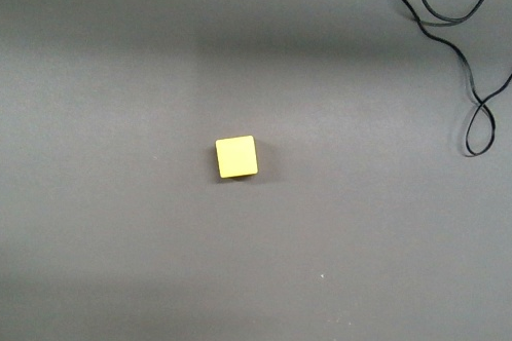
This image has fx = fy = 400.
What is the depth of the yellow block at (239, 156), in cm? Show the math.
Real size ≈ 5.1 cm
Endpoints: (218, 159), (255, 154)
Apparent size = sqrt((255 - 218)^2 + (159 - 154)^2) = 37 px
Depth = focal length * real size / apparent size = 400 * 5.1 / 37 = 55.1 cm
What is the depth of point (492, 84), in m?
0.550
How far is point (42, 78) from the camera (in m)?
0.570
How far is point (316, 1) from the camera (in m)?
0.545
